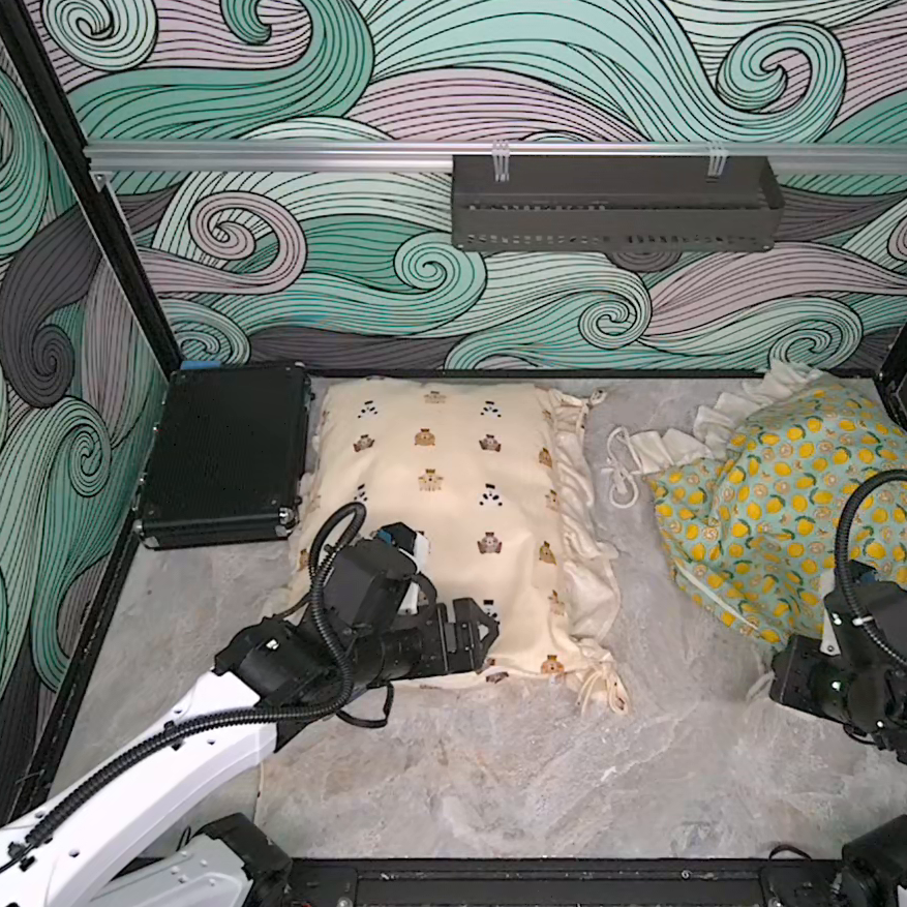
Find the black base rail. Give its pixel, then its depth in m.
(571, 904), 0.760 m
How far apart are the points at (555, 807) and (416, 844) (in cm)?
15.3
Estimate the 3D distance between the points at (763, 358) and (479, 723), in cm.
76.0
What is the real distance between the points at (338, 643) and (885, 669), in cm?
41.9
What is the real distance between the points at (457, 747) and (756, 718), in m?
0.35
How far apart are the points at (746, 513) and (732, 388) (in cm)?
28.2
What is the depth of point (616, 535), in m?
1.04
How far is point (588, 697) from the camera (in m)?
0.86
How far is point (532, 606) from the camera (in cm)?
87.9
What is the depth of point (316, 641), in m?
0.60
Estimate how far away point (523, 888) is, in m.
0.77
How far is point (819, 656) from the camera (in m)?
0.69
